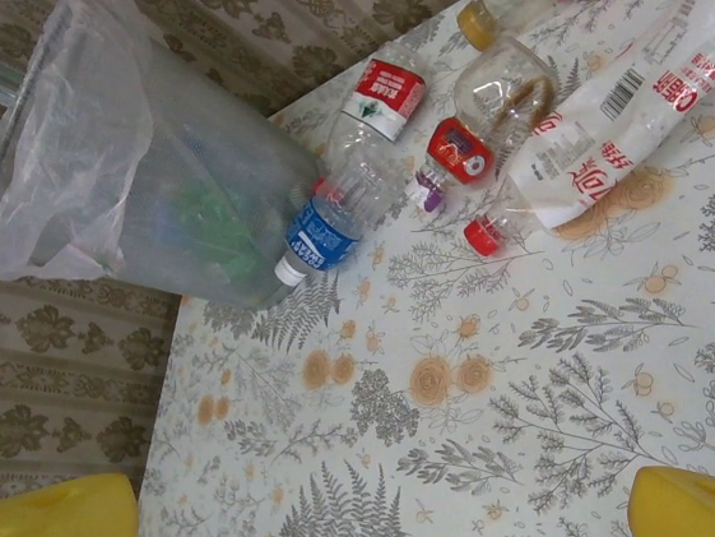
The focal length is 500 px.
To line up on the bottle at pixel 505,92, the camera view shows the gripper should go up.
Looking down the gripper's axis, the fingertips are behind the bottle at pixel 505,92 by 336 millimeters.
